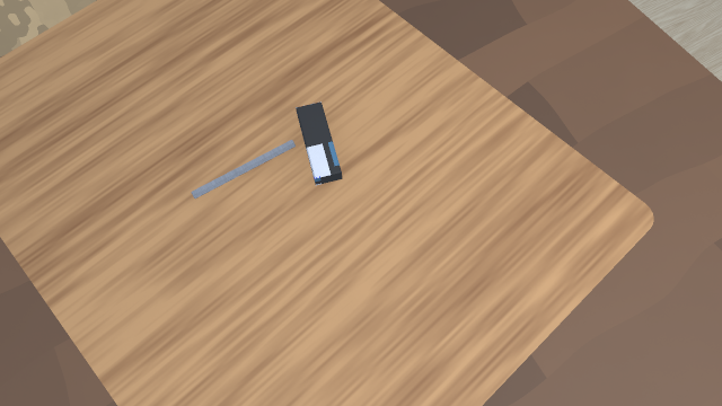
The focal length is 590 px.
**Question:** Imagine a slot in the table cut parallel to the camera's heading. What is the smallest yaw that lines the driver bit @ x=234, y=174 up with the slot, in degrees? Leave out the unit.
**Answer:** 61

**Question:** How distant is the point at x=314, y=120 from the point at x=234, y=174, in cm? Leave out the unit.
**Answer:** 5.9

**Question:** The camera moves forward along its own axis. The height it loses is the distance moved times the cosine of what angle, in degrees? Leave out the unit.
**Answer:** 27

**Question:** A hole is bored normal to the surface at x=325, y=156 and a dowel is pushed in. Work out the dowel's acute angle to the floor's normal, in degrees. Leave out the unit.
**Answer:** 0

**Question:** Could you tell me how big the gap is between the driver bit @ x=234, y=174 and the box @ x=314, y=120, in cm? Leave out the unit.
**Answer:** 0.6

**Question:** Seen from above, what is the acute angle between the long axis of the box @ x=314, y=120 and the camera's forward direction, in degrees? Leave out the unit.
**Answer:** 12

